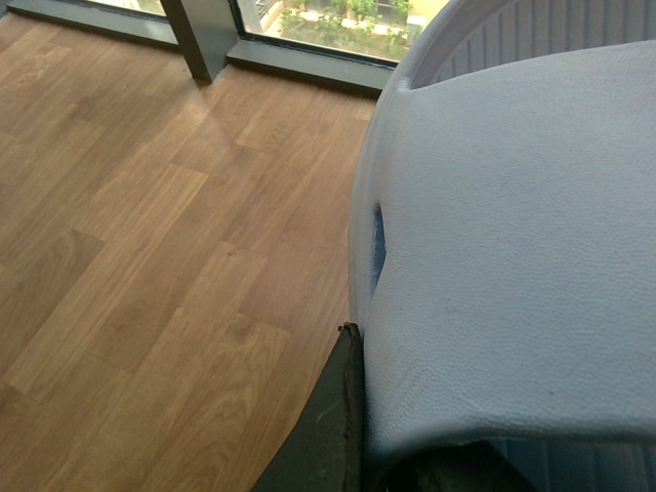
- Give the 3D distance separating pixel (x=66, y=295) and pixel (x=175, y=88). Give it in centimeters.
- About 57.8 centimeters apart.
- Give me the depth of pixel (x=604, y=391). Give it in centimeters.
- I'd estimate 5.3 centimeters.
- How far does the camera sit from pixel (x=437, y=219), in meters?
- About 0.072 meters from the camera.
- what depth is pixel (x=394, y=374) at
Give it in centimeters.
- It's roughly 6.7 centimeters from the lens.
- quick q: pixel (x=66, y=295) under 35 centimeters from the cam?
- Nope
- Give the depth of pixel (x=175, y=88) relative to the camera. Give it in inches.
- About 40.8 inches from the camera.
